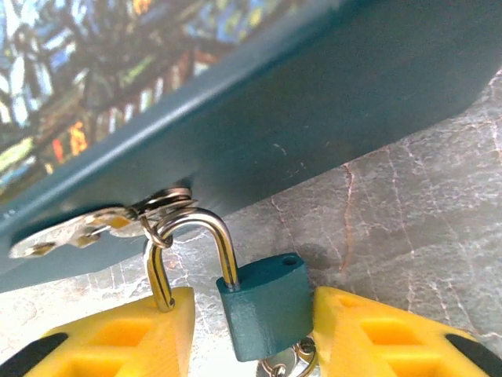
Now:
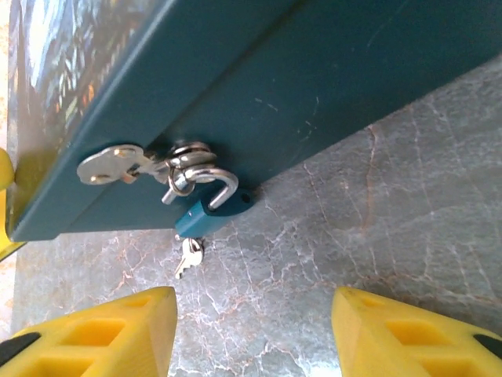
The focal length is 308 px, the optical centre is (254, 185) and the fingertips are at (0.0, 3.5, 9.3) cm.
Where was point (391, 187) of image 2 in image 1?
[371, 226]
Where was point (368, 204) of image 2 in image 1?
[347, 243]
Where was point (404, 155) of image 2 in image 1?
[382, 194]
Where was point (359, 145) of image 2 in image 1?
[335, 182]
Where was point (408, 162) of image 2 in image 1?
[386, 202]
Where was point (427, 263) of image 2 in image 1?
[410, 300]
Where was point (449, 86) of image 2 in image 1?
[423, 132]
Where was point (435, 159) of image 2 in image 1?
[413, 200]
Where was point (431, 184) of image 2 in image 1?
[409, 224]
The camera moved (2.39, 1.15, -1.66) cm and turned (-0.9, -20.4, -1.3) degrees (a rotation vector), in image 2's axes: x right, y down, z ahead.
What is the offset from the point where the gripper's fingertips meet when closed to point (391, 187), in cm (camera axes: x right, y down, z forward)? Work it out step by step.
Same point in image 1: (371, 226)
Lens distortion: small
Without the rotation = (371, 226) rotated by (0.9, 20.4, 1.3) degrees = (522, 235)
Disparity in x = 522 − 391 = 131 px
Pixels from centre = 522 − 254 = 268 px
Depth = (focal length × move right − pixels from centre × move ahead) ÷ disparity = (308 × 2.39 − 268 × (-1.66)) ÷ 131 = (736.12 − (-444.88)) ÷ 131 = 1181 ÷ 131 = 9.0 cm
Right of the camera = (x − centre x) × depth ÷ focal length = (391 − 254) × 9.0 ÷ 308 = 4.0 cm
Down from the camera = (y − centre y) × depth ÷ focal length = (187 − 185) × 9.0 ÷ 308 = 0.1 cm
From the fingertips = (right, down, depth) − fingertips = (4.0, 0.1, 9.0) − (0.0, 3.5, 9.3) = (4.0, -3.4, -0.3) cm
Between the fingers? no
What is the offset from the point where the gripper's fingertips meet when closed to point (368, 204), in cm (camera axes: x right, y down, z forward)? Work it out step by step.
Same point in image 1: (347, 243)
Lens distortion: small
Without the rotation = (347, 243) rotated by (0.9, 20.4, 1.3) degrees = (485, 253)
Disparity in x = 485 − 368 = 117 px
Pixels from centre = 485 − 254 = 231 px
Depth = (focal length × move right − pixels from centre × move ahead) ÷ disparity = (308 × 2.39 − 231 × (-1.66)) ÷ 117 = (736.12 − (-383.46)) ÷ 117 = 1119.58 ÷ 117 = 9.6 cm
Right of the camera = (x − centre x) × depth ÷ focal length = (368 − 254) × 9.6 ÷ 308 = 3.6 cm
Down from the camera = (y − centre y) × depth ÷ focal length = (204 − 185) × 9.6 ÷ 308 = 0.6 cm
From the fingertips = (right, down, depth) − fingertips = (3.6, 0.6, 9.6) − (0.0, 3.5, 9.3) = (3.6, -2.9, 0.3) cm
Between the fingers? no
